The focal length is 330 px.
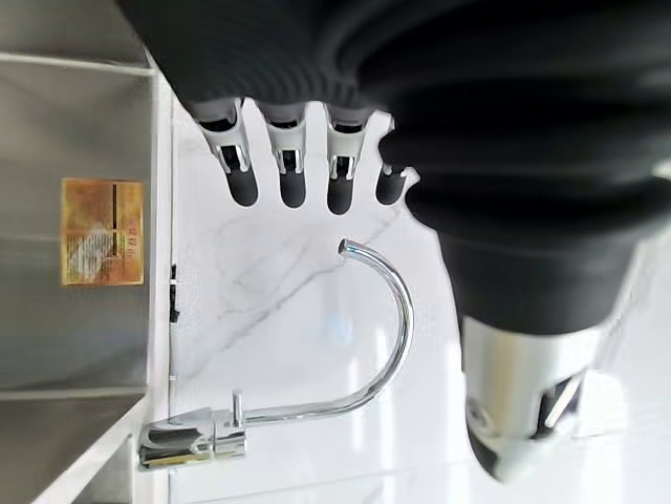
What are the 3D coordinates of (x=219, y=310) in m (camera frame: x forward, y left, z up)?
(0.462, 0.168, -0.054)

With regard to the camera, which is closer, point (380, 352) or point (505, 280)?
point (505, 280)

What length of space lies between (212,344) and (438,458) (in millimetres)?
406

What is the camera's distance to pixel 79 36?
1.011 ft

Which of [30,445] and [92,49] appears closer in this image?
[30,445]

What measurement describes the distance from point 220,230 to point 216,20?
0.44m

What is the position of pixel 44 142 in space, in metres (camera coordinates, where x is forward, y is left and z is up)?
(0.329, 0.299, 0.134)

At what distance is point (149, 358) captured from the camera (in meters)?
0.34

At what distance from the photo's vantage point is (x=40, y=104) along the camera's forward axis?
329 millimetres

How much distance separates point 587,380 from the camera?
1.938 feet

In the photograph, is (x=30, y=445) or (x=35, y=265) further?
(x=35, y=265)

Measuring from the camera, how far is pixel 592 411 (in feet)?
1.94

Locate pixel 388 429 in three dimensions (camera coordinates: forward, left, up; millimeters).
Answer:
(513, -82, -251)

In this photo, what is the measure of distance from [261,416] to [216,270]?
20.9 centimetres

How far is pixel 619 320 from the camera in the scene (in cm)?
61.4

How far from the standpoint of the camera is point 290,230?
0.49 metres

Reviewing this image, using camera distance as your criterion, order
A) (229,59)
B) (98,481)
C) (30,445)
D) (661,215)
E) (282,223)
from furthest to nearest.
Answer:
1. (282,223)
2. (98,481)
3. (30,445)
4. (229,59)
5. (661,215)

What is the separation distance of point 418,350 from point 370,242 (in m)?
0.20

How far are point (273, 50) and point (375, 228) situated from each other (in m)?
0.47

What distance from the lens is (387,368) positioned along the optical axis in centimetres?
42.7

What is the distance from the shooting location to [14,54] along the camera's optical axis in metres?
0.32

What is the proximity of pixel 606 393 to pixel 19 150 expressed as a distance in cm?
94.2

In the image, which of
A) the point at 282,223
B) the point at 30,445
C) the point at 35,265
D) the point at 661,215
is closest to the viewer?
the point at 661,215
